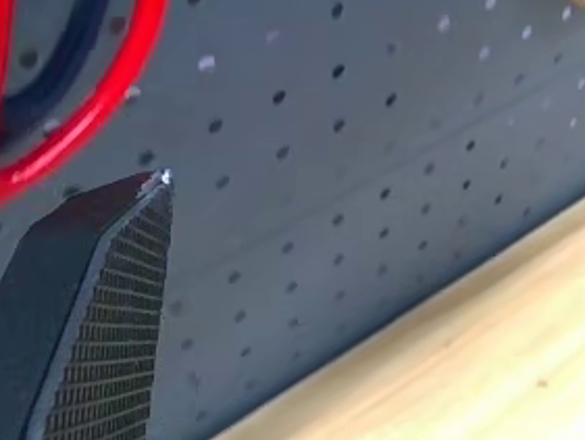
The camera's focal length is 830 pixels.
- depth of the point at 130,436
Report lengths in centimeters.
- about 8.8cm
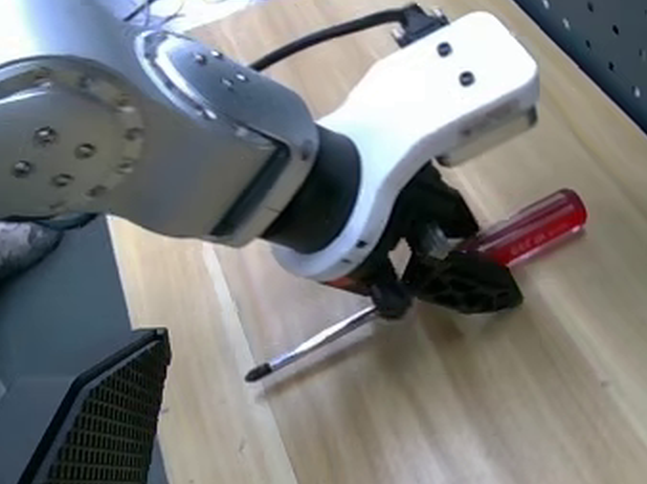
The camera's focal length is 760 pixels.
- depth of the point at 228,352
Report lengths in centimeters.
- about 37.2cm
